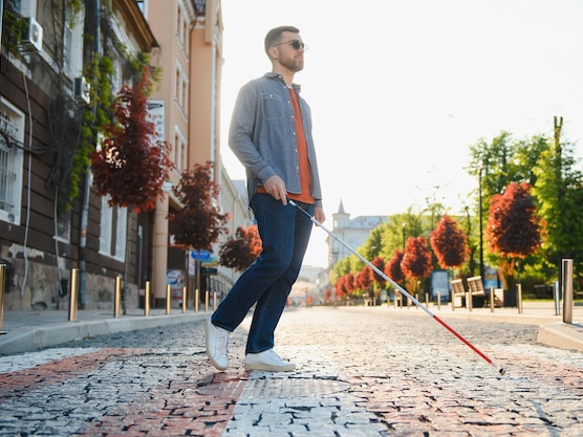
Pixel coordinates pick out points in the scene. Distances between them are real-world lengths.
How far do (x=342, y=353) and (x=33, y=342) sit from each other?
3084 millimetres

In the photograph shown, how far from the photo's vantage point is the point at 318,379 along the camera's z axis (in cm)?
406

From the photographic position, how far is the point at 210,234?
2771cm

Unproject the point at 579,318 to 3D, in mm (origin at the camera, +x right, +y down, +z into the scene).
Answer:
(4910, 1699, 12543)

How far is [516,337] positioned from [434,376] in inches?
212

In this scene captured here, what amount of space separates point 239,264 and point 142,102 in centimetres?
3152

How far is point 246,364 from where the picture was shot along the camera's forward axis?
15.1 ft

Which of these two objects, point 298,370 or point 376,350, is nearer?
point 298,370

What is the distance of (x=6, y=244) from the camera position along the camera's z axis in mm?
13433

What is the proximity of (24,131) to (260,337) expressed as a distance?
11.5 metres

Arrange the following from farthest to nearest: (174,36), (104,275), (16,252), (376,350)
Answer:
1. (174,36)
2. (104,275)
3. (16,252)
4. (376,350)

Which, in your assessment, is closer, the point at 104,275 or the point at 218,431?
the point at 218,431

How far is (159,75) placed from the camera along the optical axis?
25314 mm

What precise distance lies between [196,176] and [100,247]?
755cm

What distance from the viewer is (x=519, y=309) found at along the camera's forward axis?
1729 centimetres

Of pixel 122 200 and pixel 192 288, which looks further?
pixel 192 288

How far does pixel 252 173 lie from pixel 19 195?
10.7m

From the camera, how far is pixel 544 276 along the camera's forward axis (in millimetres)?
50431

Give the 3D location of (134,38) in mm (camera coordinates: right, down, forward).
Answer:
(-5347, -6153, 25345)

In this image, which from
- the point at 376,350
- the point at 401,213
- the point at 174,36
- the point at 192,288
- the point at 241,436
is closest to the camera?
the point at 241,436

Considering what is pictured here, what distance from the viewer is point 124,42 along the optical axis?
2333 cm

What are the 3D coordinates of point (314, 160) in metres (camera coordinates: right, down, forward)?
(0.15, -0.39, 4.95)

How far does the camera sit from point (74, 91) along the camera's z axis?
16836 mm
